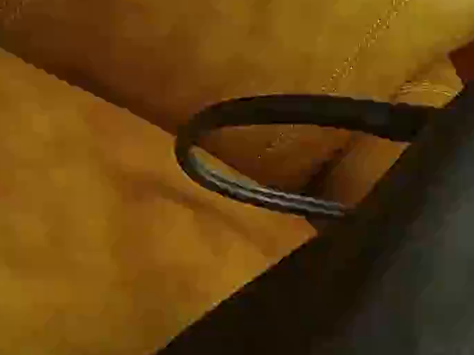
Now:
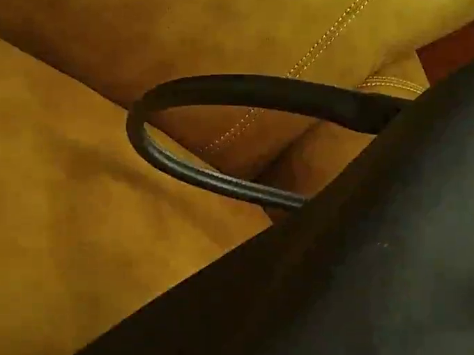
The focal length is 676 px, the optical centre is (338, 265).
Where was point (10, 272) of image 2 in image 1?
[78, 292]
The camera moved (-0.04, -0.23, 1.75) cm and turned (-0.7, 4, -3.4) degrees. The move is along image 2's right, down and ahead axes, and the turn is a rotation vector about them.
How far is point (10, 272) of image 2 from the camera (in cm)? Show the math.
Match in image 1: (78, 292)
Lens distortion: too large to triangulate
Estimated depth ~ 32.7 cm
